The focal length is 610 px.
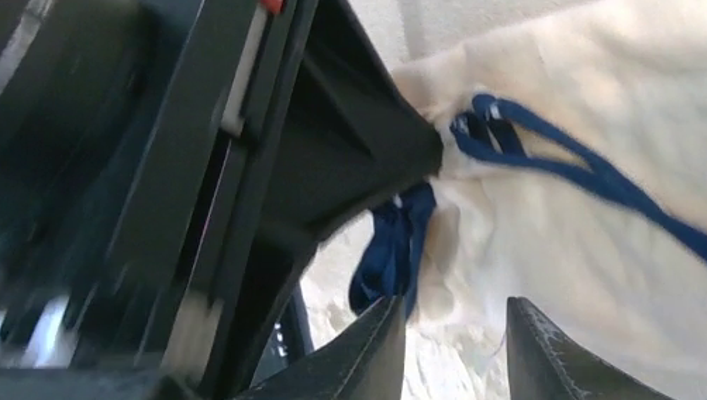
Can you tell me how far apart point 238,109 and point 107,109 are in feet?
0.071

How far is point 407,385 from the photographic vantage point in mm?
259

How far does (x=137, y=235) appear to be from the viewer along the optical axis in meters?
0.089

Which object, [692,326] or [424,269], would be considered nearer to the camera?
[692,326]

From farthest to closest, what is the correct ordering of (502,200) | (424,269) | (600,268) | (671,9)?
(424,269) → (502,200) → (600,268) → (671,9)

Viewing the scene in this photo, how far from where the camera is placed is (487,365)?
21.8 cm

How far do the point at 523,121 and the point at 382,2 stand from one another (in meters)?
0.071

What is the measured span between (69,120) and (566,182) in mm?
127

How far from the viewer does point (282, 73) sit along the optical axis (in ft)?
0.408

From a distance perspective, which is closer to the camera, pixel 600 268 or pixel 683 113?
pixel 683 113

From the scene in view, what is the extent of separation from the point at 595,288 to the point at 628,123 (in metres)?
0.052

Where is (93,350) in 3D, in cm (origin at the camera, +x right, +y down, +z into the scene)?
(-3.2, 1.9, 8.6)

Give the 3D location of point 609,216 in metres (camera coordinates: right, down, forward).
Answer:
(0.072, 0.005, 0.164)

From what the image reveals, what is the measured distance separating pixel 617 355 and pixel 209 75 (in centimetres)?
14.0

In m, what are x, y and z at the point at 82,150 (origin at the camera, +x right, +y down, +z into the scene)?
(-0.041, -0.008, 0.102)

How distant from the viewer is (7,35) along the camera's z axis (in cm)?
9.4

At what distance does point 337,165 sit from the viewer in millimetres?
155

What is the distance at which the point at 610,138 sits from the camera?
15.7 centimetres

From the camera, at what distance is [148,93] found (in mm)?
103

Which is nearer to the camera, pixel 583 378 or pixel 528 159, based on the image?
pixel 583 378

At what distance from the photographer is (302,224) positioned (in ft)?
0.443

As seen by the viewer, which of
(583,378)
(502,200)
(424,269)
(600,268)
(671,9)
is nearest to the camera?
(583,378)

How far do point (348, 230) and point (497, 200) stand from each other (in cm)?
8.4
